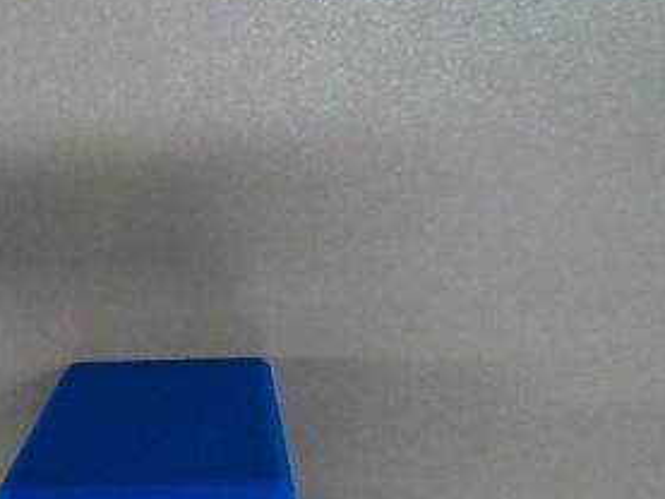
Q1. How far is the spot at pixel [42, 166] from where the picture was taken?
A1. around 18.9 cm

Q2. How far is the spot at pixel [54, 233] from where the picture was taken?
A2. around 19.2 cm

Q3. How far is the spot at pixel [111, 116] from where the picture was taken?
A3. around 18.9 cm

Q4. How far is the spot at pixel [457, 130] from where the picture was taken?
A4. around 19.9 cm

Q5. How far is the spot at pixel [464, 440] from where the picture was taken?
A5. around 21.0 cm

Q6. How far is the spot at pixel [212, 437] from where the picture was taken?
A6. around 15.8 cm

